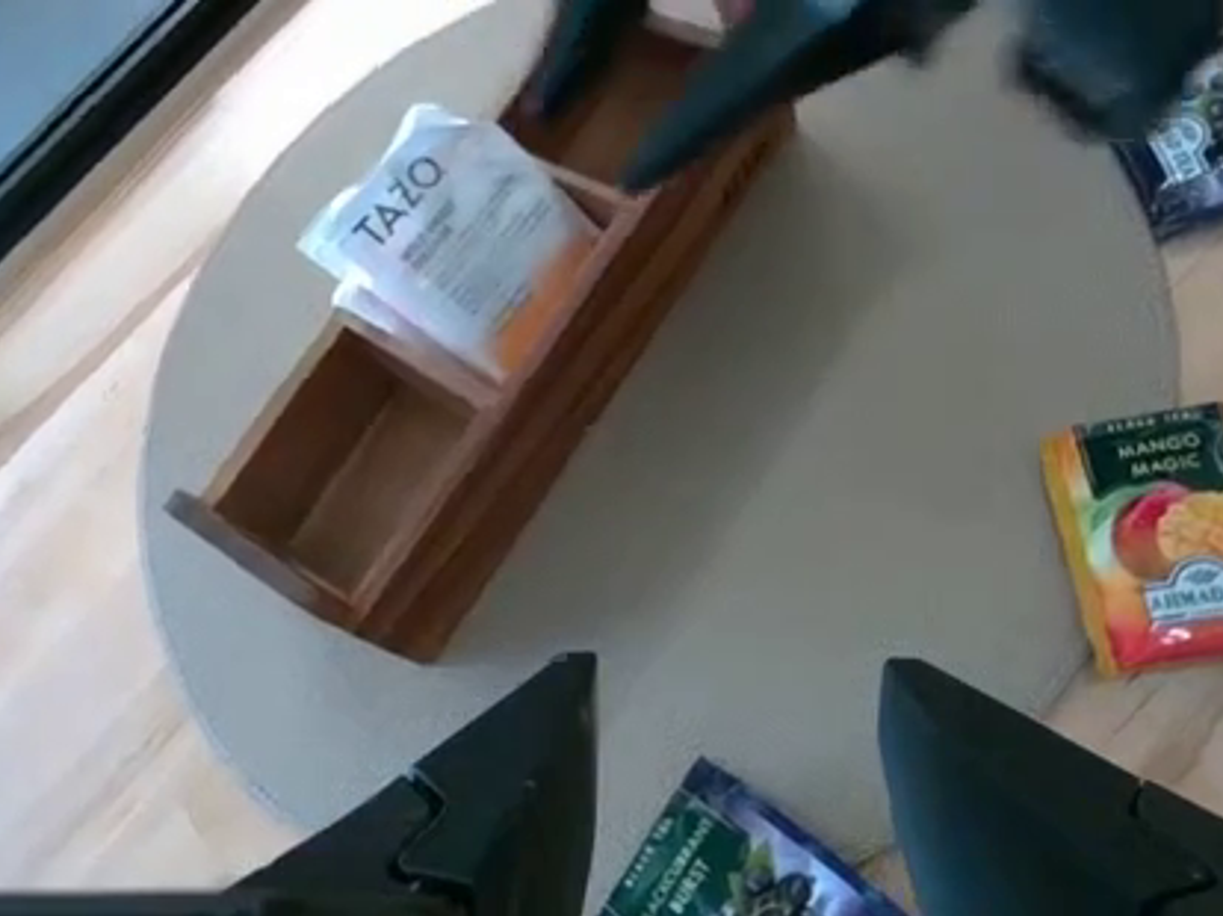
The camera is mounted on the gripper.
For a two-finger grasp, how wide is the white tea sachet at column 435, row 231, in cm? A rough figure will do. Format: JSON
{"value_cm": 7}

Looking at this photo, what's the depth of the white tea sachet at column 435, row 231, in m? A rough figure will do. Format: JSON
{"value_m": 0.30}

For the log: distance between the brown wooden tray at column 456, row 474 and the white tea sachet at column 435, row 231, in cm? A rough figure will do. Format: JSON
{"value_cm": 8}

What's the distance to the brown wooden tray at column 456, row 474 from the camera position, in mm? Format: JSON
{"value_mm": 289}

